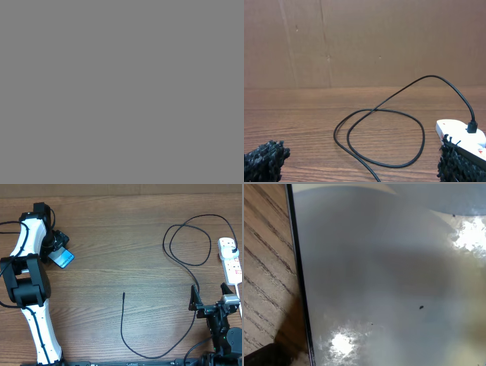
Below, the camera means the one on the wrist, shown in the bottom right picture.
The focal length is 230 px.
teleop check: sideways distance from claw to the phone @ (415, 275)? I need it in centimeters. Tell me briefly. About 0.8 cm to the right.
